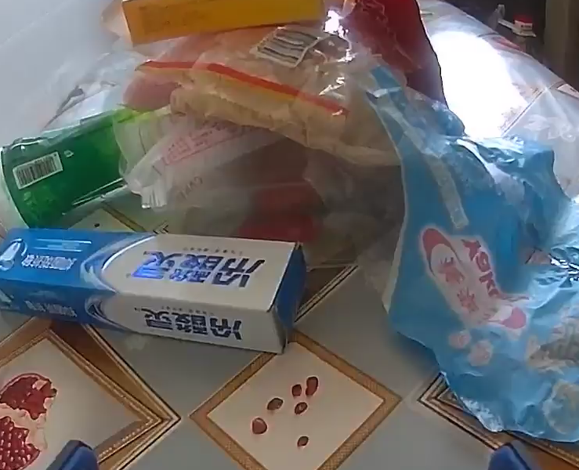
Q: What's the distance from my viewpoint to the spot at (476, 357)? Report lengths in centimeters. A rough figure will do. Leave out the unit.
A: 19
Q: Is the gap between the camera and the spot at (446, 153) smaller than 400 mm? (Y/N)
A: Y
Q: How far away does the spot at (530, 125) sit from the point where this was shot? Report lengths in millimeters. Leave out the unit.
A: 356
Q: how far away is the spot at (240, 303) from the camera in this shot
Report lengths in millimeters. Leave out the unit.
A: 208
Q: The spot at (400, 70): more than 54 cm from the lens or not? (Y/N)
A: N
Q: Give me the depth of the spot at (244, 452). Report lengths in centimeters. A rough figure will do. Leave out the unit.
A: 19
